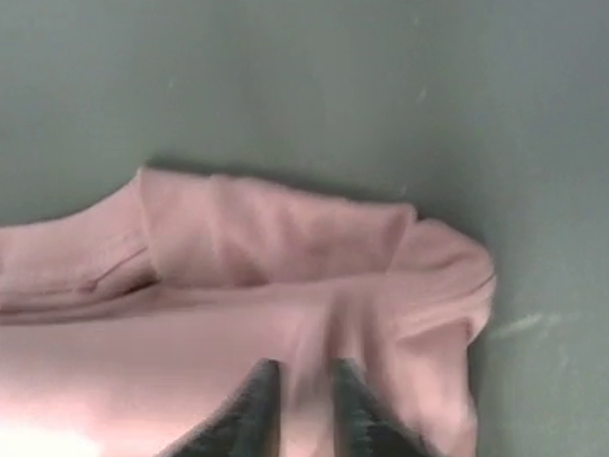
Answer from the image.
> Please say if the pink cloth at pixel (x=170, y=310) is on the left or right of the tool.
Left.
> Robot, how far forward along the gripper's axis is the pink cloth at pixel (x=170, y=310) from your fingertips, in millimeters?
48 mm.
